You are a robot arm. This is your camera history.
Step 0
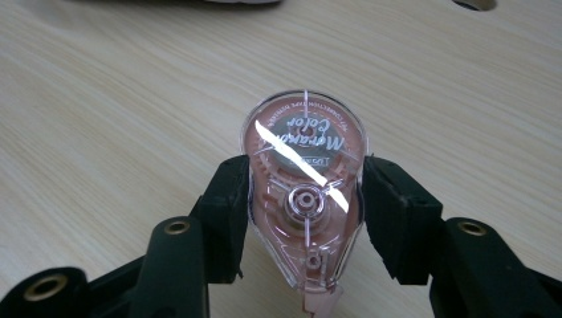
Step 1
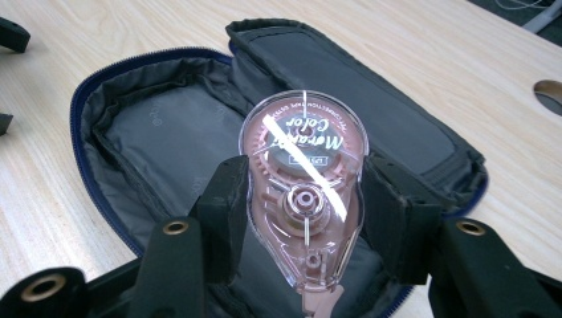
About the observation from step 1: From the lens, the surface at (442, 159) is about 19 cm away.
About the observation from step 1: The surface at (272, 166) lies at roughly 10 cm from the camera.
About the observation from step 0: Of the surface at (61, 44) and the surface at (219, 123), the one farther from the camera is the surface at (61, 44).
